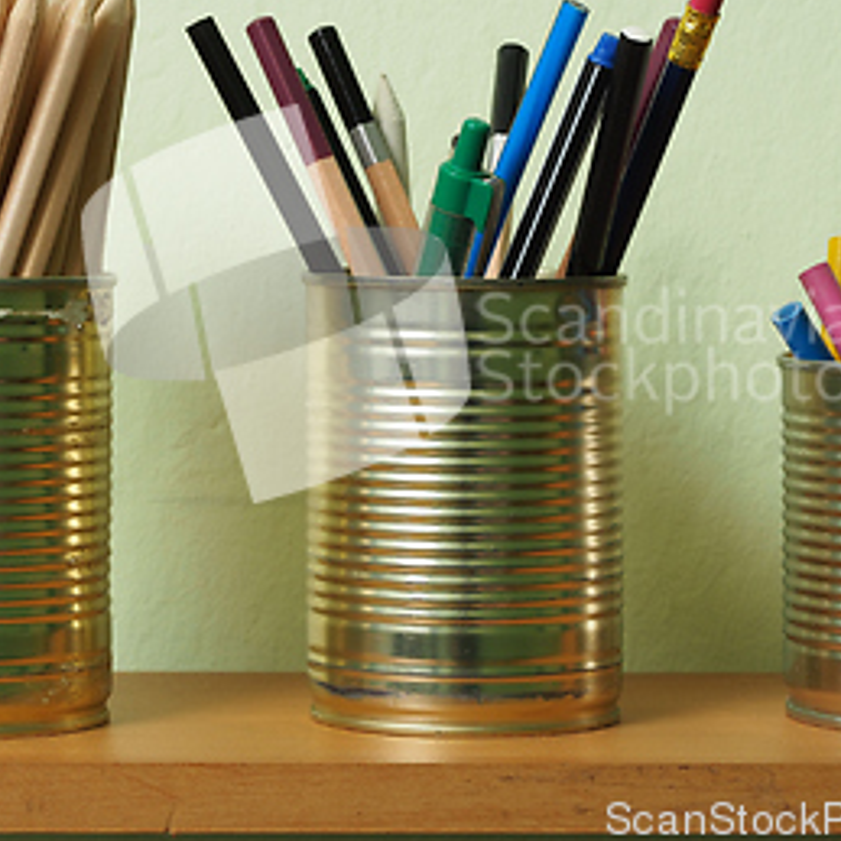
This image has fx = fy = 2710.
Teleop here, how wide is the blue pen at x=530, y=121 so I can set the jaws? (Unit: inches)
0.3 in

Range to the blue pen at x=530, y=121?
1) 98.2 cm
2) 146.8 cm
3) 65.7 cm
3)

